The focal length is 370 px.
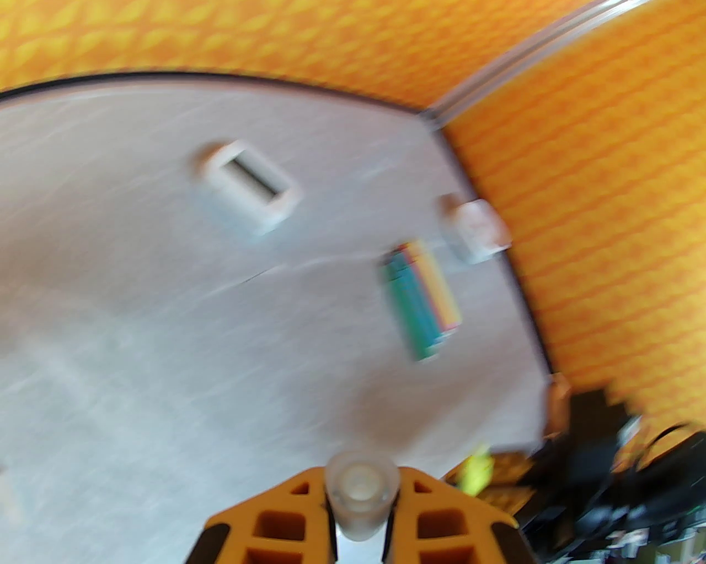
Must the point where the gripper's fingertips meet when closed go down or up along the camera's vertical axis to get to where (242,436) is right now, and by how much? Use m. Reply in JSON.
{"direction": "down", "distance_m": 0.059}

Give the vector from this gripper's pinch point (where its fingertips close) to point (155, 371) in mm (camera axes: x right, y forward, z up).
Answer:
(-133, 138, -7)

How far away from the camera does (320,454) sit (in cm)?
28.9

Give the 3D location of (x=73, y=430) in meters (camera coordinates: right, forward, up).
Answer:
(-0.183, 0.175, -0.088)

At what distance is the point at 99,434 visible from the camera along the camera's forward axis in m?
0.19

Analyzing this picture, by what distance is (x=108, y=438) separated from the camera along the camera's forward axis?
0.19 meters

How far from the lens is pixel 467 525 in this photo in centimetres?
6.2

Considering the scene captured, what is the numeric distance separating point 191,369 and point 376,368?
0.18 meters

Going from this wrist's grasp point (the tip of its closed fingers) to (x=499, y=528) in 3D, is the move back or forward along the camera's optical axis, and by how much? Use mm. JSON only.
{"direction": "back", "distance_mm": 34}

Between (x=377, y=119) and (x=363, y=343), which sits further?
(x=377, y=119)

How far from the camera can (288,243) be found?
344 millimetres

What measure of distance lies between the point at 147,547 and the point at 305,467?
148 mm

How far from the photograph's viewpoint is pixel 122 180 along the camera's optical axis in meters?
0.25

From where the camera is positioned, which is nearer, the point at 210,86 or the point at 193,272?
the point at 193,272

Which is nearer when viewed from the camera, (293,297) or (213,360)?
(213,360)

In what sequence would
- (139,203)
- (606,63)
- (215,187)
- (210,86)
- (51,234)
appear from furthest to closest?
(606,63), (210,86), (215,187), (139,203), (51,234)

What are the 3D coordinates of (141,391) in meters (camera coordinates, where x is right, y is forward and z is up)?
(-0.145, 0.218, -0.066)

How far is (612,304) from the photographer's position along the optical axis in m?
0.57

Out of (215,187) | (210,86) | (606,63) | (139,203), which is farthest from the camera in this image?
(606,63)

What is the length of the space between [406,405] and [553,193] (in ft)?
1.67

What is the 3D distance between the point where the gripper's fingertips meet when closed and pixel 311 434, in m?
0.21

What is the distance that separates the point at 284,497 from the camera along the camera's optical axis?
0.07m

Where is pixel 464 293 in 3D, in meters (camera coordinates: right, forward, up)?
(0.159, 0.508, 0.004)

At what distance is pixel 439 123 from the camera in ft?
2.31

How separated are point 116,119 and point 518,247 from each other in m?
0.70

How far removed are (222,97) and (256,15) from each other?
108 millimetres

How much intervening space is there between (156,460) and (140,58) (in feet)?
1.28
